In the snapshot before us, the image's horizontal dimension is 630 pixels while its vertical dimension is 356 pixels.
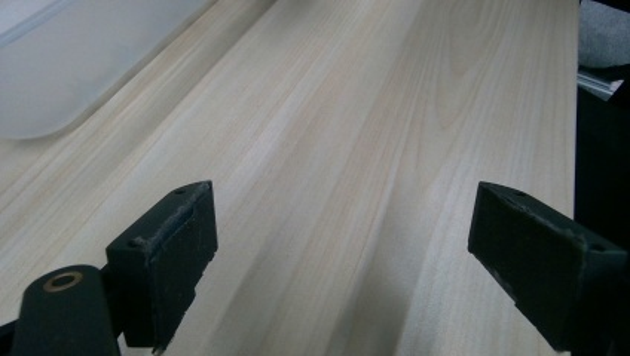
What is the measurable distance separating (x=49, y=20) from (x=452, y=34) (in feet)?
0.679

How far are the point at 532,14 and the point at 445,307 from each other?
220 millimetres

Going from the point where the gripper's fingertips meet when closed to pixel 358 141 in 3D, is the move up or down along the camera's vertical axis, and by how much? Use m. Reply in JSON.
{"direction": "up", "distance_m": 0.026}

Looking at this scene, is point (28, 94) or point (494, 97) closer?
point (28, 94)

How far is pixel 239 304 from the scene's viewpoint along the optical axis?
0.119 m

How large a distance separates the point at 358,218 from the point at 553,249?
0.079m

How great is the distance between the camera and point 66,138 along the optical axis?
0.476 feet

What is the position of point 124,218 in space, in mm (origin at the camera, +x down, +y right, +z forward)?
(16, -78, 130)

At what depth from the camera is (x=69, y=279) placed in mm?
61

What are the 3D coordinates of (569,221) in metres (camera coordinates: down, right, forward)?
(0.009, 0.055, 0.069)

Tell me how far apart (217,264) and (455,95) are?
152 mm

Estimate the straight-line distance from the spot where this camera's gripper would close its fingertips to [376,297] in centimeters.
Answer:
4.3

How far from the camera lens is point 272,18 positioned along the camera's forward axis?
19.8 centimetres

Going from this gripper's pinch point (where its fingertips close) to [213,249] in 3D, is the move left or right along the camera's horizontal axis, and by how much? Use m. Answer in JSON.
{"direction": "left", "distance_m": 0.038}

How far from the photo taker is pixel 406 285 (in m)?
0.128

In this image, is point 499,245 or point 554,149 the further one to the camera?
point 554,149

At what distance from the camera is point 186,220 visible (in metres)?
0.074

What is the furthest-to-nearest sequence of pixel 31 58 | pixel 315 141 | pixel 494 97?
pixel 494 97, pixel 315 141, pixel 31 58

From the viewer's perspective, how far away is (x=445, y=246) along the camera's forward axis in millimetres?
137

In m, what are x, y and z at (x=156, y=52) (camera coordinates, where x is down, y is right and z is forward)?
(-0.068, -0.085, 0.172)

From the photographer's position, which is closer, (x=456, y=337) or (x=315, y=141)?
(x=456, y=337)

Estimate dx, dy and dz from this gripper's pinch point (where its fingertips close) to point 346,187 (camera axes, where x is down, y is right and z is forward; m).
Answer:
(-0.003, 0.005, 0.033)

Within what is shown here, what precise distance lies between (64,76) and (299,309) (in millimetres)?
130

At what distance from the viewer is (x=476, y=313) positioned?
0.410 feet

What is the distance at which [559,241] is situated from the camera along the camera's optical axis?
0.065 metres

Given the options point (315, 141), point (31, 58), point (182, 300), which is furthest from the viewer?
point (315, 141)
